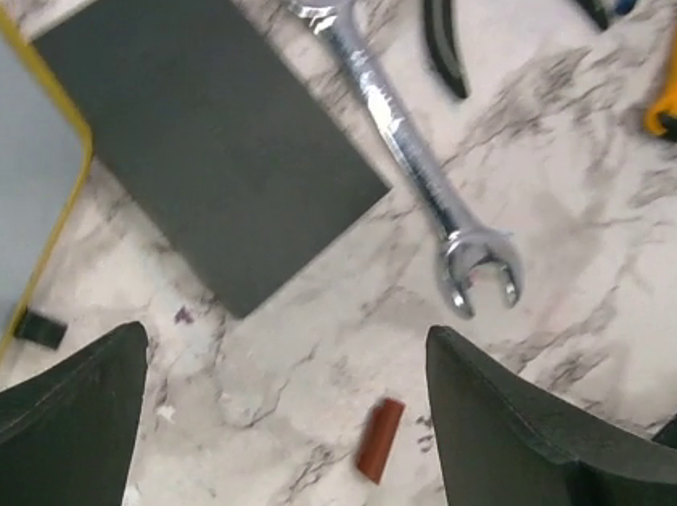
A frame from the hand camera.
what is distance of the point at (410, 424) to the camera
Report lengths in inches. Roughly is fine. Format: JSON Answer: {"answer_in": 13}
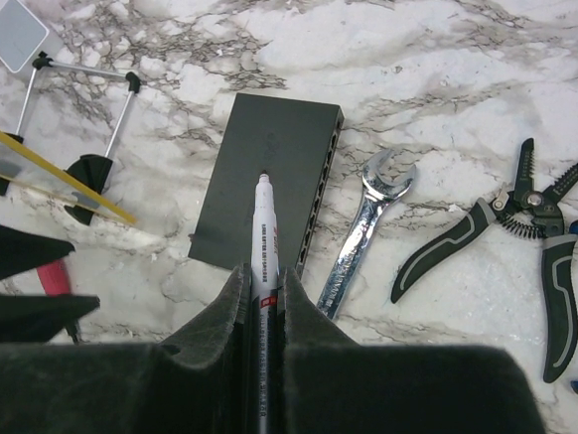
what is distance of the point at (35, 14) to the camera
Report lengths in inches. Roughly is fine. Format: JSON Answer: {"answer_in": 20}
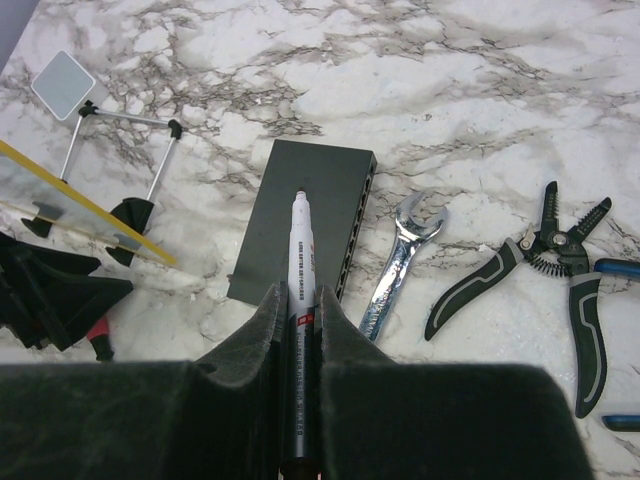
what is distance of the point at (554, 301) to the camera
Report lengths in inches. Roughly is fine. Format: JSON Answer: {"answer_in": 12}
